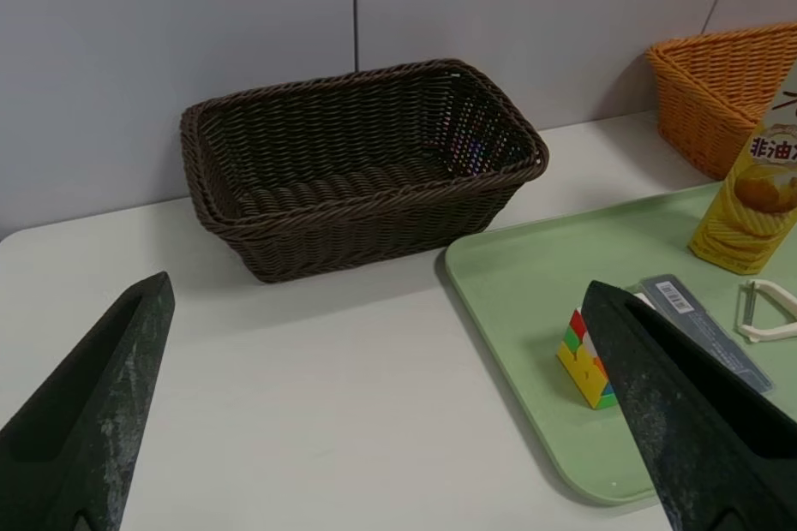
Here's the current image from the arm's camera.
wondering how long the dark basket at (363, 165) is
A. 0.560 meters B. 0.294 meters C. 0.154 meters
B.
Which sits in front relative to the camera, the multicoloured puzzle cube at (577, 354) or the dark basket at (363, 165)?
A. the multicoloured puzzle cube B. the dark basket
A.
